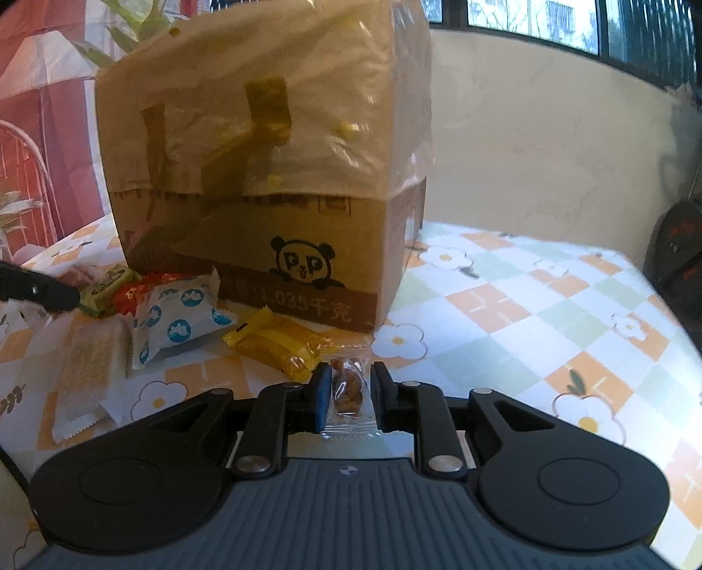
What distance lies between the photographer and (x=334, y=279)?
0.691ft

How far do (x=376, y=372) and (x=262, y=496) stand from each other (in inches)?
3.06

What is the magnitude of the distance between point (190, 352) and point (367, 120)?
0.613ft

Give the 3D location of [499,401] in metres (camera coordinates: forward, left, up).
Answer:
(0.080, -0.041, -0.031)

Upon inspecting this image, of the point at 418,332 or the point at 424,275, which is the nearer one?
the point at 418,332

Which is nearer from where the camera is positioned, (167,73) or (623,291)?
(167,73)

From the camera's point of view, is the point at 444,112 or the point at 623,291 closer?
the point at 623,291

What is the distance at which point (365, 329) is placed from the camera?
0.734 feet

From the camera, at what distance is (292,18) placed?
0.127 m

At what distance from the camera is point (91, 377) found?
15.6 centimetres

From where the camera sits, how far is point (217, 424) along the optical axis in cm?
7.2

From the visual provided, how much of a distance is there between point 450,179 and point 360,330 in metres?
1.287

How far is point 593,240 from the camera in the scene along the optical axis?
1.234 metres

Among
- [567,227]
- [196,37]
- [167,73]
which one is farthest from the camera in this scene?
[567,227]

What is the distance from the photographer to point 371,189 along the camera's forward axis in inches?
6.71

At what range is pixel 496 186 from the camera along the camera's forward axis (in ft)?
4.191

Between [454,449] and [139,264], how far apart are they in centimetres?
34.1

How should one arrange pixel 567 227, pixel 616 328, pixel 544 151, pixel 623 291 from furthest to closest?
pixel 567 227, pixel 544 151, pixel 623 291, pixel 616 328

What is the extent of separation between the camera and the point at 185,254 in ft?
0.829

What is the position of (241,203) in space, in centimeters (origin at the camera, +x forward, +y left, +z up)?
(20.5, 7.1, 5.8)

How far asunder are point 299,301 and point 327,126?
0.122 meters

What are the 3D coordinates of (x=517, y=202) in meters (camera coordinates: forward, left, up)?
(1.283, -0.751, 0.388)

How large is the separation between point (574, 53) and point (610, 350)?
4.842 feet
